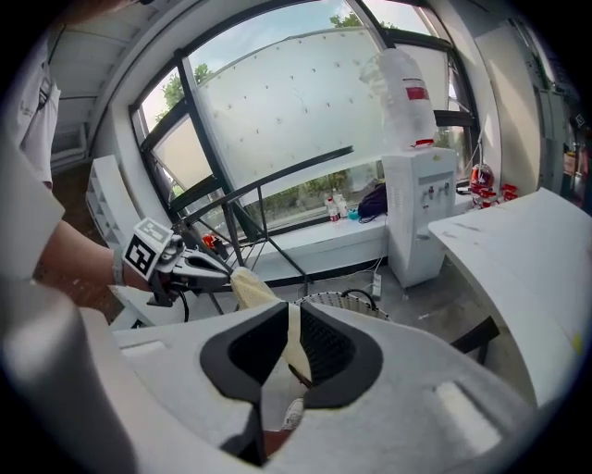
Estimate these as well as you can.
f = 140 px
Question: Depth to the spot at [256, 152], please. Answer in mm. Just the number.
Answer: 1045

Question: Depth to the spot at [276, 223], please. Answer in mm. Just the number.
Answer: 1405

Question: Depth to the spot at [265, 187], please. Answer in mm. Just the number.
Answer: 1196

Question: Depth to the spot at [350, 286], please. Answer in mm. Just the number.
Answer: 1002

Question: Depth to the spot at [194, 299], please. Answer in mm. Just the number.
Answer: 1468

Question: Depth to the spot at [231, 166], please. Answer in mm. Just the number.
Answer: 1113

